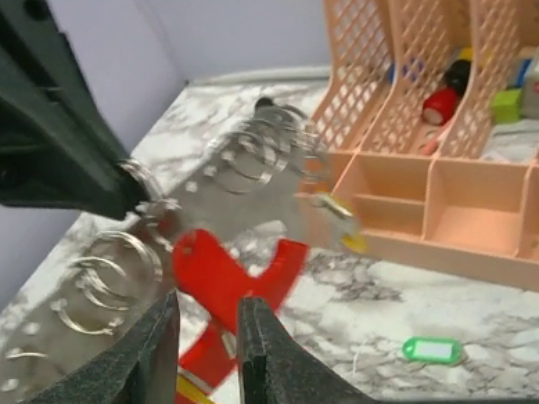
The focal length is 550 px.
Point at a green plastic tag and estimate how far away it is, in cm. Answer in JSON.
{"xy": [431, 350], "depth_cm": 46.8}
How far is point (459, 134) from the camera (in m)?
0.53
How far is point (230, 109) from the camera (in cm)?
87.9
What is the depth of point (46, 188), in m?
0.20
